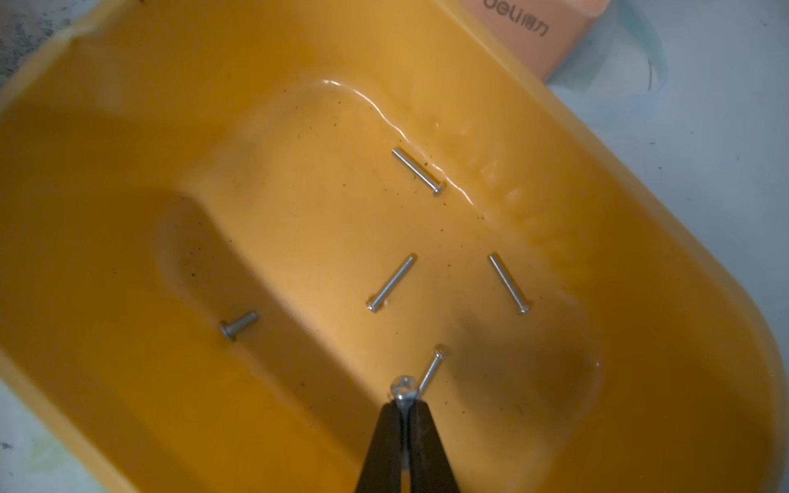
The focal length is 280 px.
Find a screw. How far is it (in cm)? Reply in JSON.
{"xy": [374, 303], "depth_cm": 14.7}
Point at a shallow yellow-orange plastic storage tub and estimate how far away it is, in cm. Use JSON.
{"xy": [209, 190], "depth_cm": 14.5}
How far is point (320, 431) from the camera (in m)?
0.141
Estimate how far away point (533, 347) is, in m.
0.152
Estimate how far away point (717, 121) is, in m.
0.174
